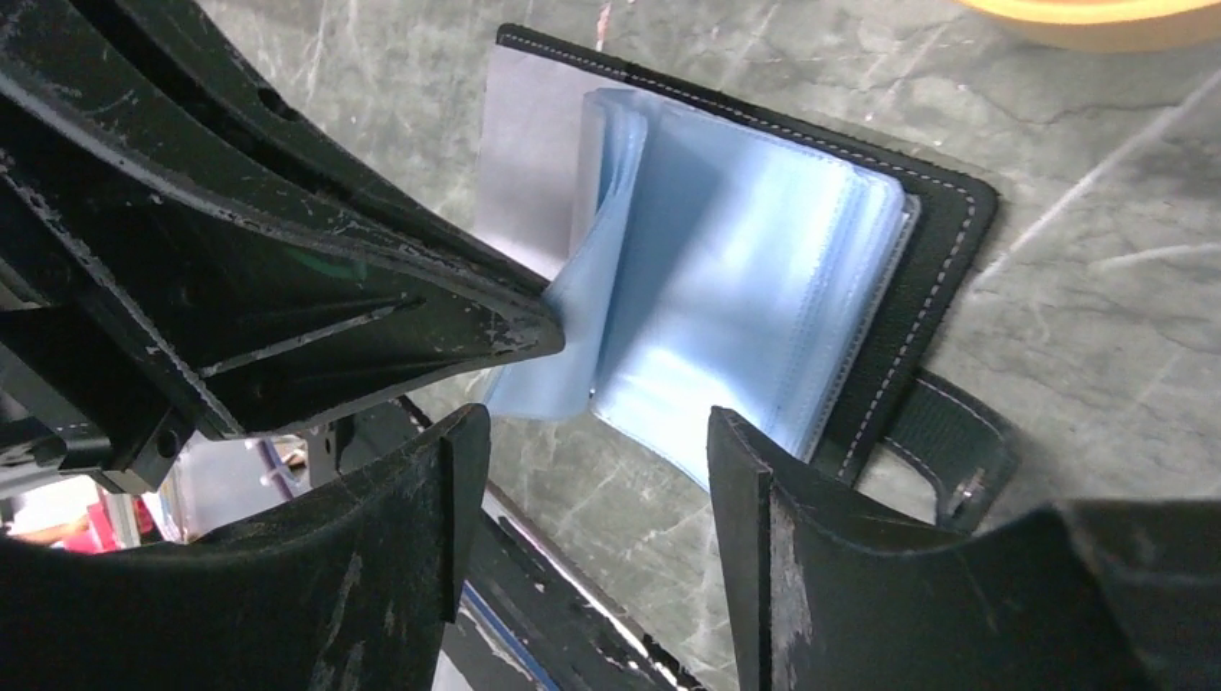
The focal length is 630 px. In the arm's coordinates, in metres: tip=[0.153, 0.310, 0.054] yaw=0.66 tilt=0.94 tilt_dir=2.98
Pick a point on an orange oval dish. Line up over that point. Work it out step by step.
Orange oval dish: at (1133, 35)
Spot straight below the gripper: (691, 387)
Error right in the picture ≈ 0.088 m
Error up in the picture ≈ 0.075 m
Picture right, in the arm's axes = (cos(yaw), sin(yaw)) = (cos(0.66), sin(0.66)) = (0.790, 0.613)
Picture up, in the arm's axes = (-sin(yaw), cos(yaw)) = (-0.613, 0.790)
Move = error right * picture right + error up * picture up = 0.088 * (0.790, 0.613) + 0.075 * (-0.613, 0.790) = (0.024, 0.113) m
Goal = tip + move = (0.153, 0.310) + (0.024, 0.113) = (0.177, 0.423) m
Length of the move = sqrt(0.024^2 + 0.113^2) = 0.116 m
Lined up before the move (within 0.02 m)? 0.116 >= 0.02, so no
